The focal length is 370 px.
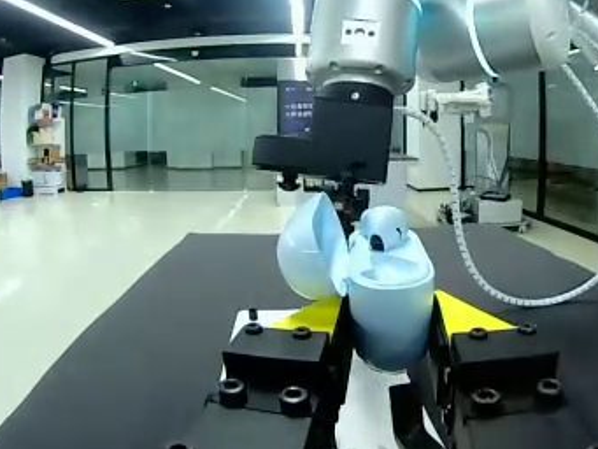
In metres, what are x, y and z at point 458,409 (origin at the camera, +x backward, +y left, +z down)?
(-0.071, -0.032, 0.044)

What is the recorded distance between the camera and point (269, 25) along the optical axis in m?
4.71

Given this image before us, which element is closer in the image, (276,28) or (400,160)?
(400,160)

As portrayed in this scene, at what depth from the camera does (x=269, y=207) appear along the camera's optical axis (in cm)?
403.5

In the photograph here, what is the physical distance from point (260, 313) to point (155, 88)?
554.4cm

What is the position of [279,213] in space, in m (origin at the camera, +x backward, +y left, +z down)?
(-3.736, 0.195, -0.110)

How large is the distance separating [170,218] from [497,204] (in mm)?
3074

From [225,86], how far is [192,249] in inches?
187.50

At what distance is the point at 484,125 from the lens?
2.74 m

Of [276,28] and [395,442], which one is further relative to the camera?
[276,28]

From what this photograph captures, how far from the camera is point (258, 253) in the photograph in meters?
0.66

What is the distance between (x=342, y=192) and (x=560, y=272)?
1.310 ft

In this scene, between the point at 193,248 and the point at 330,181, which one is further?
the point at 193,248

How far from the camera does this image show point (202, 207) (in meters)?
4.05

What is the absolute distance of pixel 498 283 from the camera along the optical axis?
451 millimetres

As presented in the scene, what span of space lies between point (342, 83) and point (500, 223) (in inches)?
113.50

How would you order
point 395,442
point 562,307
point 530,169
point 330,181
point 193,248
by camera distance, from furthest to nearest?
point 530,169 → point 193,248 → point 562,307 → point 330,181 → point 395,442

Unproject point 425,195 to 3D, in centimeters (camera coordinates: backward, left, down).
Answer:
(-428.5, -152.2, -33.8)

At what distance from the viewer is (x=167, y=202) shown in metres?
4.42

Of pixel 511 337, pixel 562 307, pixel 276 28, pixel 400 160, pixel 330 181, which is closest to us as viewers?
pixel 511 337

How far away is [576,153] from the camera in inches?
96.69

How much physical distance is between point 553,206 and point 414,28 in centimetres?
337.1

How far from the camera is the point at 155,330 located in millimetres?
390
